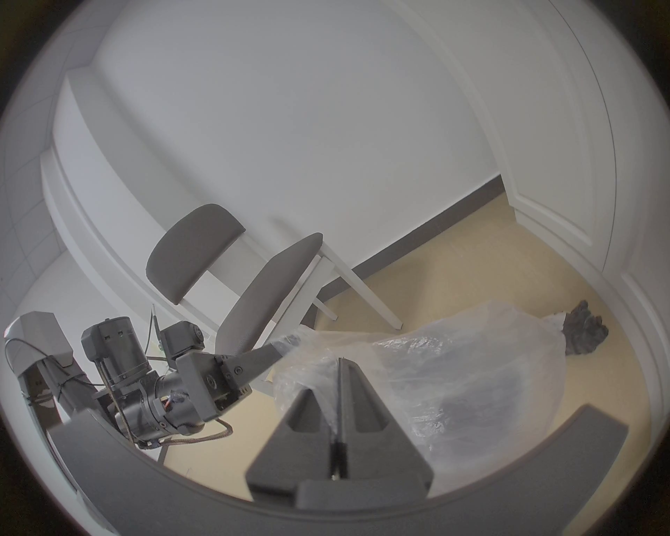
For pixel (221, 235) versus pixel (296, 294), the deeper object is pixel (221, 235).
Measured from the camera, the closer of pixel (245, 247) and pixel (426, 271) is pixel (426, 271).
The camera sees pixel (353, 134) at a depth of 568 mm.
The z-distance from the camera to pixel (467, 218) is 688 mm.
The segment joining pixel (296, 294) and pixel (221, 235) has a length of 422 mm.
